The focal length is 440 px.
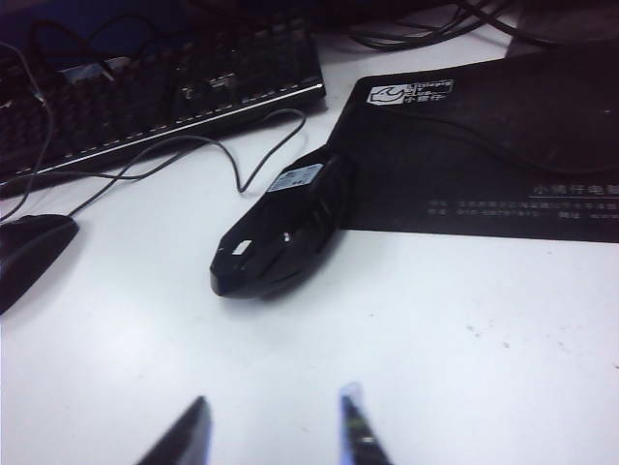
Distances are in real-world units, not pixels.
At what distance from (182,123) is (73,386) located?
241mm

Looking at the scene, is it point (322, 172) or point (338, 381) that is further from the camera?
point (322, 172)

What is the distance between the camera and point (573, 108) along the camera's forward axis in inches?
12.59

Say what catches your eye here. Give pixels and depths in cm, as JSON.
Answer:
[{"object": "upside-down mouse", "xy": [281, 233], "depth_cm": 23.1}, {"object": "keyboard", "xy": [165, 81], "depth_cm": 44.6}]

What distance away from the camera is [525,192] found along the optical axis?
0.899ft

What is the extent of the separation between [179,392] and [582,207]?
248 mm

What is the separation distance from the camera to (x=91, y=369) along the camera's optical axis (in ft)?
0.855

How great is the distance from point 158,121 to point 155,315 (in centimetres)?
20.8

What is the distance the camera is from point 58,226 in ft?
1.162

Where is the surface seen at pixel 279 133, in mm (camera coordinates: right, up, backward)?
(-33, 90, -404)

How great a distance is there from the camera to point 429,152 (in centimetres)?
32.5

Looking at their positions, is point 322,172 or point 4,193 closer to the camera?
point 322,172

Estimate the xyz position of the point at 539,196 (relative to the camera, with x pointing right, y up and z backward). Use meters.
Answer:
(0.136, 0.021, -0.269)

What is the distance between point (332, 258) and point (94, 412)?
0.158 meters

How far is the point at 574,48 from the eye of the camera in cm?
37.4

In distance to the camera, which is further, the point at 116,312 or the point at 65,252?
the point at 65,252

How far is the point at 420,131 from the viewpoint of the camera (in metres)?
0.348

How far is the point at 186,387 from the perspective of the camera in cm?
23.5
